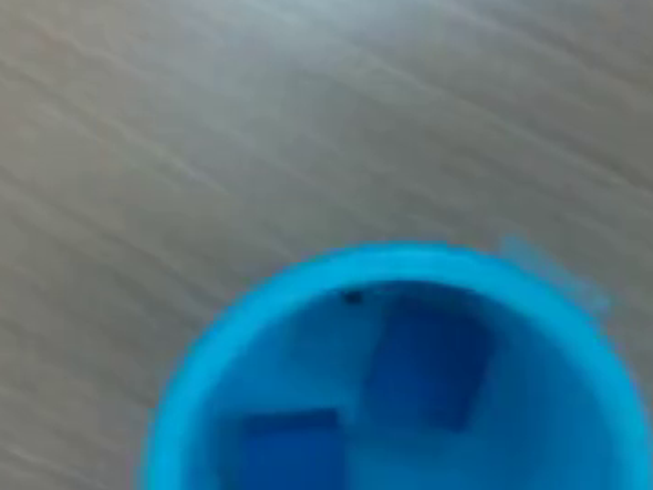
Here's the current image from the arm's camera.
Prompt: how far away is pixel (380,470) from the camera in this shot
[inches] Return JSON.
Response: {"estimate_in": 11.4}

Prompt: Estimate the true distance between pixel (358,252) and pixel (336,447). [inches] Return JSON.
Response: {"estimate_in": 2.5}

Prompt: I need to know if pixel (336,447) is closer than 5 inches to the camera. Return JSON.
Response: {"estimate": false}

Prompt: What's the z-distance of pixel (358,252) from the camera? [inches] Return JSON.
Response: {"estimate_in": 8.6}

